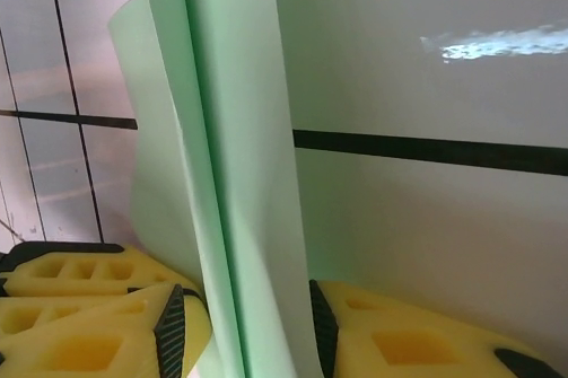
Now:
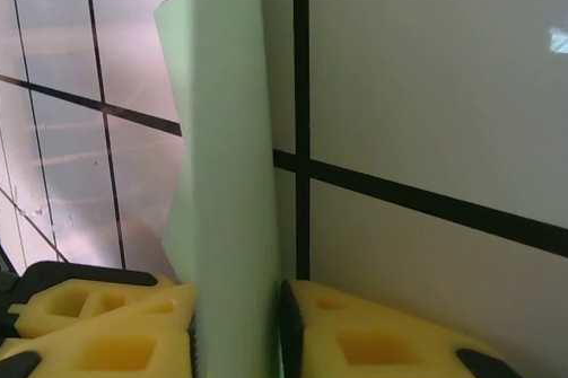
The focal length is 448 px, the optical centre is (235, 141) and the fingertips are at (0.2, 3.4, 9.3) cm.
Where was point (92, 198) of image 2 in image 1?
[73, 191]
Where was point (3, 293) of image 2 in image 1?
out of view
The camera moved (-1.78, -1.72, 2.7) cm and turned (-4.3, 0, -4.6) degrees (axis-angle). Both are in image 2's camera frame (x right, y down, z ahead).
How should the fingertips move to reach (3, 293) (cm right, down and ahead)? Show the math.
Same point in image 1: out of view, so can't triangulate
Depth ≈ 12.3 cm
Right of the camera = (x - centre x) · depth / focal length = (3 - 235) · 12.3 / 448 = -6.4 cm
Down from the camera = (y - centre y) · depth / focal length = (293 - 141) · 12.3 / 448 = 4.2 cm
From the fingertips = (right, down, depth) - fingertips = (-6.4, 4.2, 12.3) - (0.2, 3.4, 9.3) = (-6.6, 0.8, 3.0) cm
Would the fingertips close on that exact spot? no
